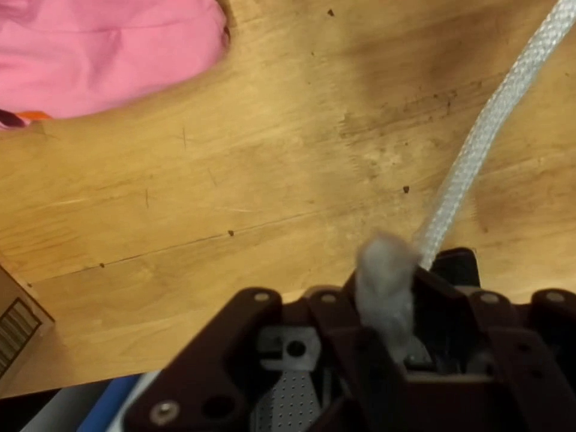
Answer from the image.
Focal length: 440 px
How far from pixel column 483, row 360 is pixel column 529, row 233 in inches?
The segment joining pixel column 529, row 233 and pixel column 483, row 360 has a length of 12.5 in.
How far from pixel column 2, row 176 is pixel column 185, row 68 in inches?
The segment joining pixel column 185, row 68 and pixel column 2, row 176 has a length of 8.5 in.
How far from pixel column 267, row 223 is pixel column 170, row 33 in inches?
The segment joining pixel column 170, row 33 and pixel column 267, row 223 has a length of 6.8 in.
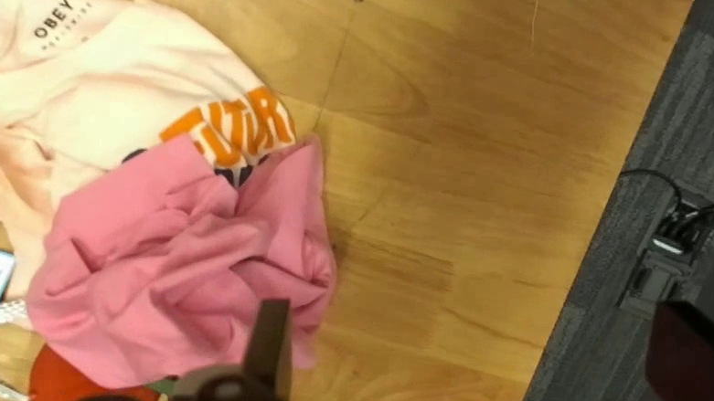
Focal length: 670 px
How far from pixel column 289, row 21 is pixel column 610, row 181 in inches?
The segment joining pixel column 610, row 181 and pixel column 289, row 21 has a length of 10.3 in.
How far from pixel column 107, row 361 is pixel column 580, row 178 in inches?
The segment joining pixel column 580, row 178 and pixel column 107, row 361 has a length of 13.8 in.
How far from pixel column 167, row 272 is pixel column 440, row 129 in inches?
The segment joining pixel column 440, row 129 and pixel column 167, row 272 has a length of 8.4 in.
